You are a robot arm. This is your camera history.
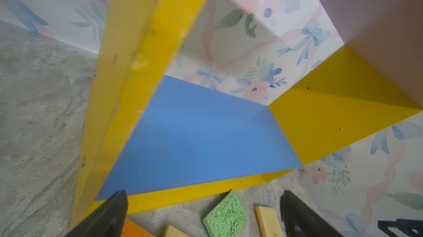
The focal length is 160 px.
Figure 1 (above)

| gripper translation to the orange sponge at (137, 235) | 99 millimetres to the left, 183 millimetres down, 76 millimetres forward |
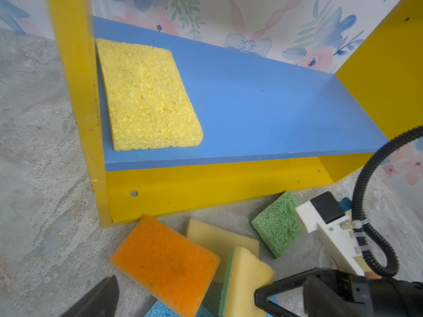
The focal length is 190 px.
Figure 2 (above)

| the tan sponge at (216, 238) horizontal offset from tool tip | 12 millimetres to the right |
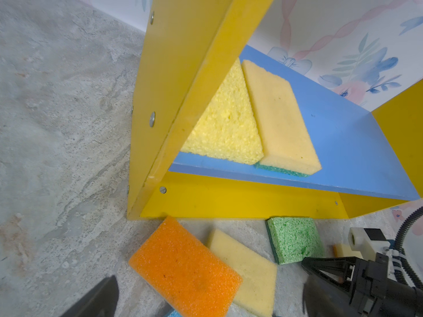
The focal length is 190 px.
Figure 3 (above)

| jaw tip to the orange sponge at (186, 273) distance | 137 millimetres |
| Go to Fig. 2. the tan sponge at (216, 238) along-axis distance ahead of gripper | 155 millimetres |
